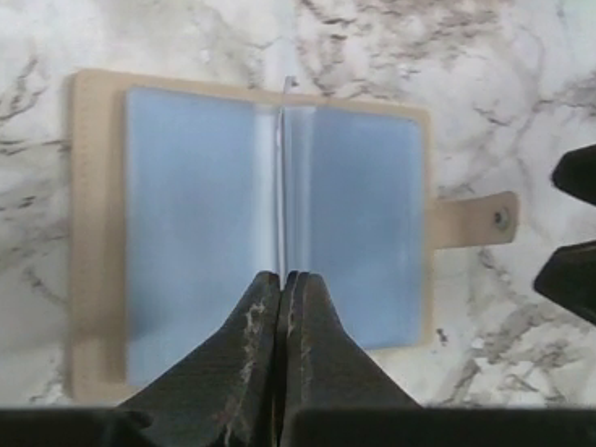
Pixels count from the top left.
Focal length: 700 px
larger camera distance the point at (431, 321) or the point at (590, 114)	point at (590, 114)
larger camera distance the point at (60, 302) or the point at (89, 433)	point at (60, 302)
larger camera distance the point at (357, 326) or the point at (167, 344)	point at (357, 326)
